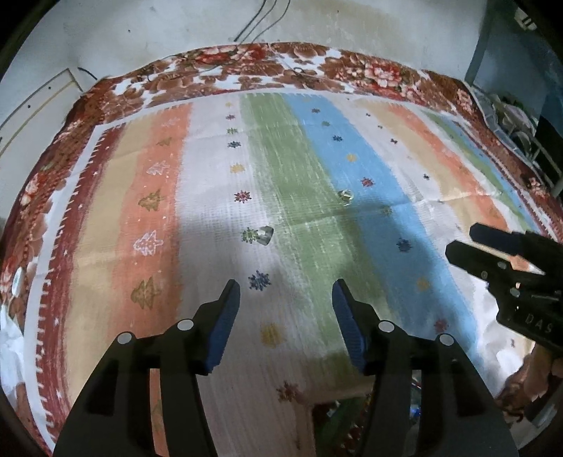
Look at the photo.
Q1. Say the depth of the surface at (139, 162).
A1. The depth is 12.3 inches.

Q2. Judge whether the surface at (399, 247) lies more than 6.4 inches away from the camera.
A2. yes

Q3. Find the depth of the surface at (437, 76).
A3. That's 26.6 inches.

